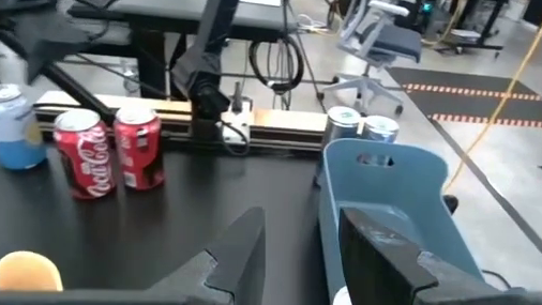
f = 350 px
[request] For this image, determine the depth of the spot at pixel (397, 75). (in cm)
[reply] roughly 342.4 cm
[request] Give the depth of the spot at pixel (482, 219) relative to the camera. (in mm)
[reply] roughly 1866 mm
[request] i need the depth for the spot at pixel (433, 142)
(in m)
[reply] roughly 2.477 m
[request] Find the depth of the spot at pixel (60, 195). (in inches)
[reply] roughly 20.1 in
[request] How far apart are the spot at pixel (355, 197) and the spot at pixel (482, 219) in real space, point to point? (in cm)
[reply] roughly 167.5 cm
